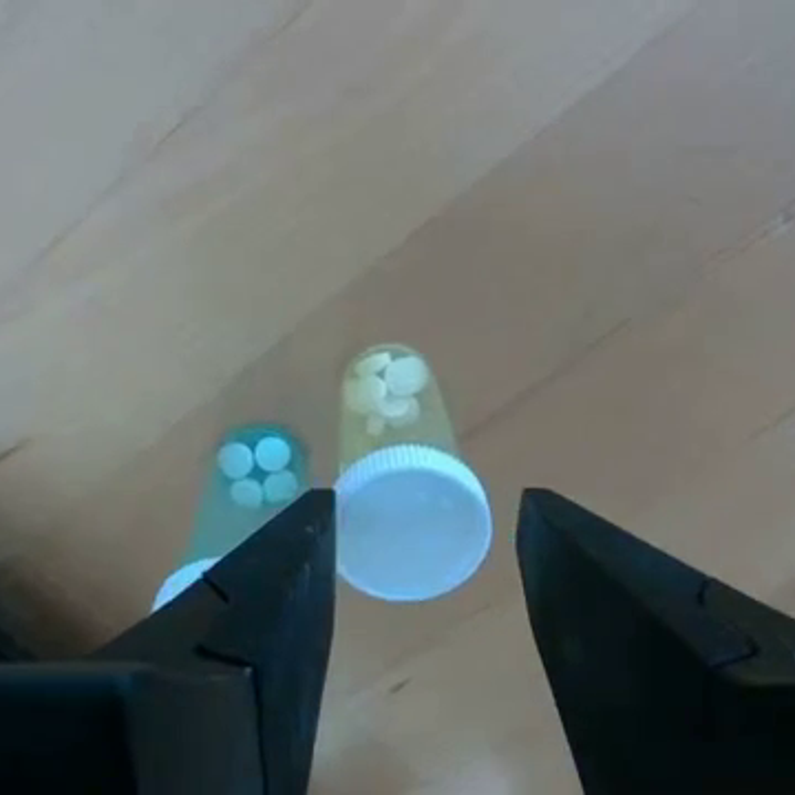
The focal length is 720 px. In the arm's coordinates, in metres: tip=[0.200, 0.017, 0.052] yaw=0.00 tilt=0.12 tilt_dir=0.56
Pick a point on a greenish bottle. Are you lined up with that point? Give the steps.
Greenish bottle: at (403, 478)
Spot straight below the gripper: (421, 528)
Offset right in the picture ≈ -0.003 m
Offset up in the picture ≈ 0.009 m
Picture right, in the arm's axes = (cos(yaw), sin(yaw)) = (cos(0.00), sin(0.00)) = (1.000, 0.000)
Picture up, in the arm's axes = (-sin(yaw), cos(yaw)) = (0.000, 1.000)
Move = offset right × picture right + offset up × picture up = -0.003 × (1.000, 0.000) + 0.009 × (0.000, 1.000) = (-0.003, 0.009) m
New position = tip + move = (0.200, 0.017) + (-0.003, 0.009) = (0.197, 0.026) m
Length of the move = √((-0.003)² + 0.009²) = 0.009 m
Lined up (within 0.02 m)? 0.009 < 0.02, so yes
